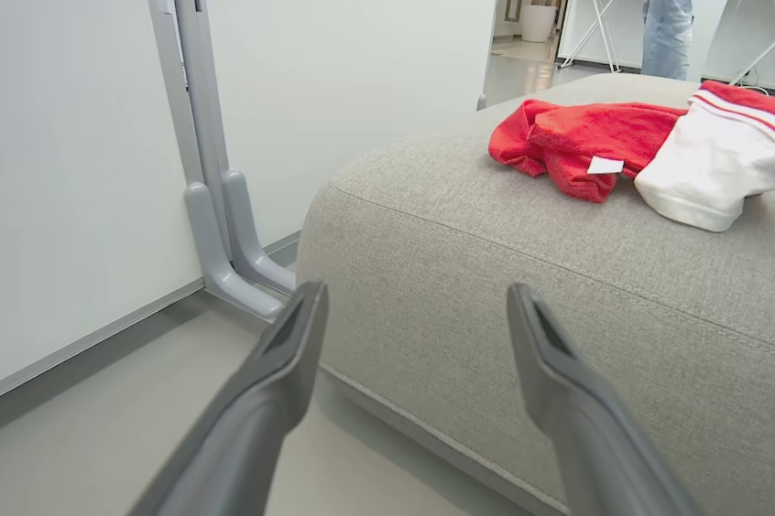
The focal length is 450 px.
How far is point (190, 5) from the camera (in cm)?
57.5
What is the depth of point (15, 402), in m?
0.590
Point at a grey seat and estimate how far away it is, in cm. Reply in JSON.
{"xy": [747, 327], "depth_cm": 29.0}
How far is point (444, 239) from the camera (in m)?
0.388
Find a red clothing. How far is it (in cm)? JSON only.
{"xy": [547, 139], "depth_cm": 37.8}
